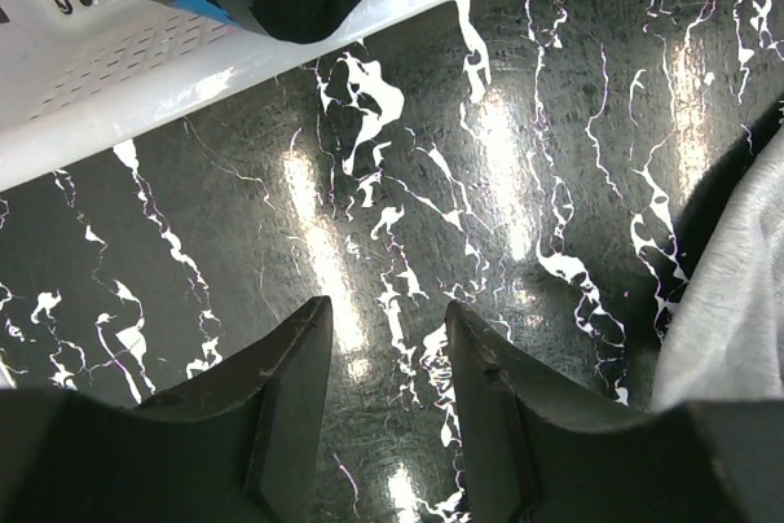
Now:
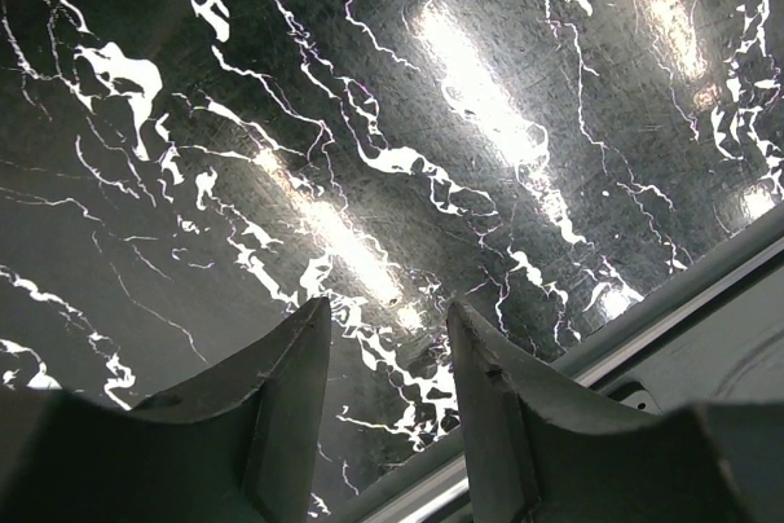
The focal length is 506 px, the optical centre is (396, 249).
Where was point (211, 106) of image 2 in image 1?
[432, 153]
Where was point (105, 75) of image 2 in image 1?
[355, 86]
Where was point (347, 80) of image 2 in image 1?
[558, 181]
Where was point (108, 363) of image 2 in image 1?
[204, 343]
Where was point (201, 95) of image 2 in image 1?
[428, 139]
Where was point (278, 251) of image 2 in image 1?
[420, 304]
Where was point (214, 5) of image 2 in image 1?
[481, 70]
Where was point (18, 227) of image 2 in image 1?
[197, 184]
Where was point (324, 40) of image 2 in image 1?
[556, 139]
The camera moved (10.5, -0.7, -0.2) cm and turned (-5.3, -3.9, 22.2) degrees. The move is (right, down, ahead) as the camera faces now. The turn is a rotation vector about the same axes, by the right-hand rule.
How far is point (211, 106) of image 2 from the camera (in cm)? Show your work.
Match in image 1: (432, 153)
Lens distortion: small
Corrected for the turn = (432, 153) rotated by (5.3, 3.9, -22.2) degrees = (418, 91)
Shift in x = 418 - 211 = 207 px
Pixels from centre = 418 - 396 = 22 px
Depth = (focal length * move right - pixels from centre * move ahead) / shift = (506 * 10.5 - 22 * (-0.2)) / 207 = (5313 - (-4.4)) / 207 = 5317.4 / 207 = 25.7 cm
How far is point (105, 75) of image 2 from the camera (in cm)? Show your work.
Match in image 1: (355, 86)
Lens distortion: small
Corrected for the turn = (355, 86) rotated by (5.3, 3.9, -22.2) degrees = (319, 57)
Shift in x = 319 - 105 = 214 px
Pixels from centre = 319 - 396 = -77 px
Depth = (focal length * move right - pixels from centre * move ahead) / shift = (506 * 10.5 - (-77) * (-0.2)) / 214 = (5313 - 15.4) / 214 = 5297.6 / 214 = 24.8 cm
